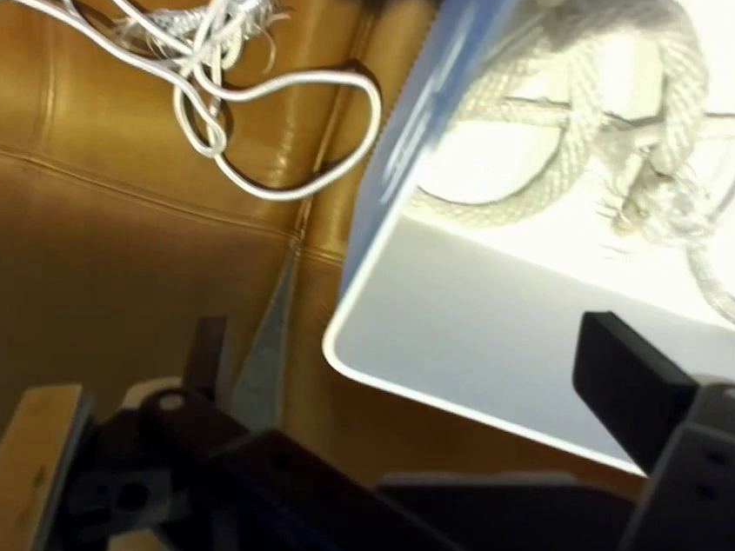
Is the white bin near [484, 321] in excess of 0.33 metres from the lens? Return a boolean.
Answer:
true
Going by depth from the camera, is pixel [310, 226] the nearer one relative to pixel [670, 376]? Return a boolean.
Answer:
false
What depth does the camera see pixel [71, 196] at (metres)? Just the number.
Answer:
0.460
is pixel [294, 47] further away than 0.2 metres from cam
Return a boolean.
Answer:
true
what depth is pixel [308, 337] at
I need it in metres. Just the number.
Answer:
0.459
Tell me the distance from the viewpoint to pixel [339, 39]. I need it in metres. Just the number.
Answer:
0.397
need distance the white bin near [484, 321] to pixel [339, 39]
I need it in metres. Just the number.
Answer:
0.208
Measure the straight-line distance from pixel [310, 226] to pixel [308, 337]. I need it in metres. Just the number.
Answer:
0.083
